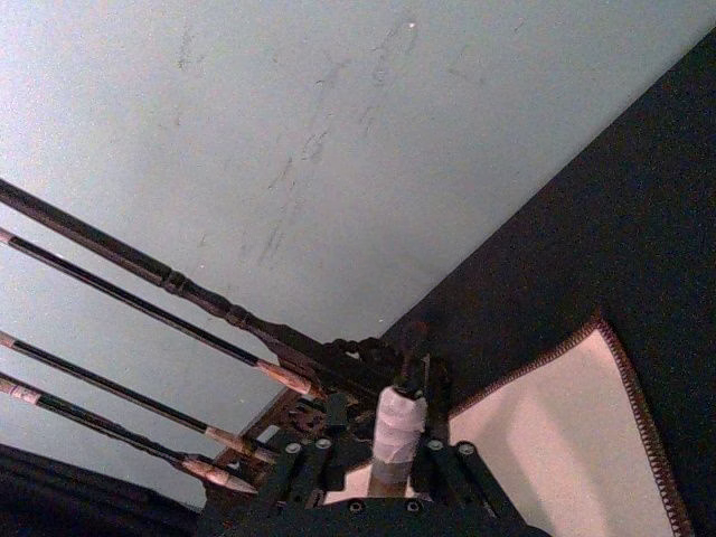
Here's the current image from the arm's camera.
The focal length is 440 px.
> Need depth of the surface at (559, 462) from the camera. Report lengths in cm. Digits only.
20.9
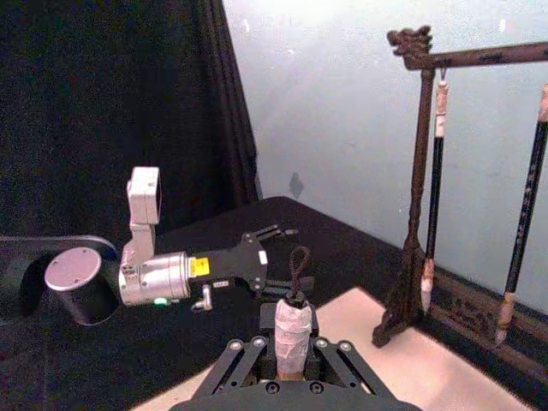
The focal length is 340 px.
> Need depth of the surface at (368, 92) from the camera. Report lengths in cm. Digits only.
58.3
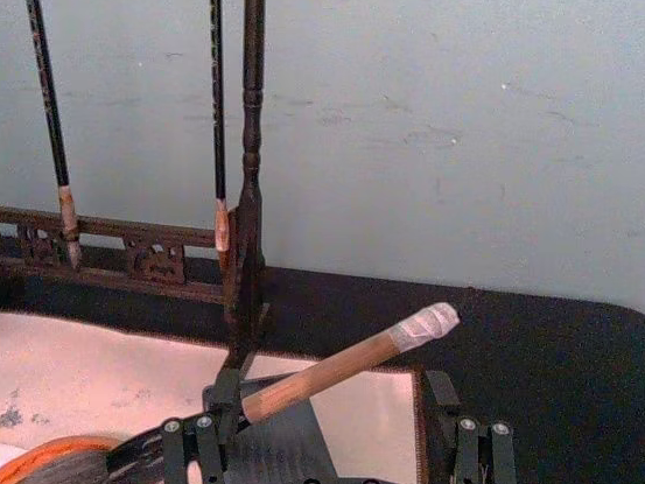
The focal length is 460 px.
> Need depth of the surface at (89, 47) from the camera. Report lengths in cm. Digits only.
45.1
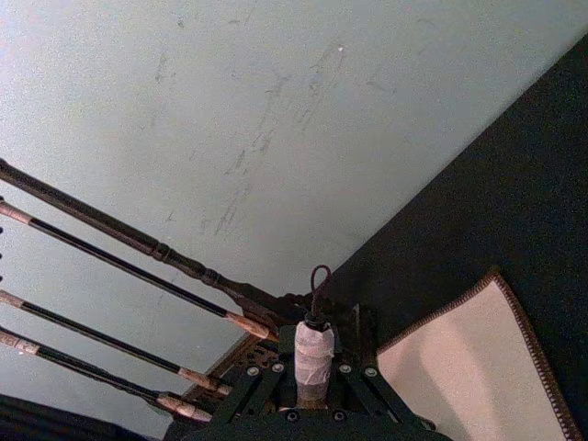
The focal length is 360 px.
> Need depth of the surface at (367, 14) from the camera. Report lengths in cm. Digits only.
29.3
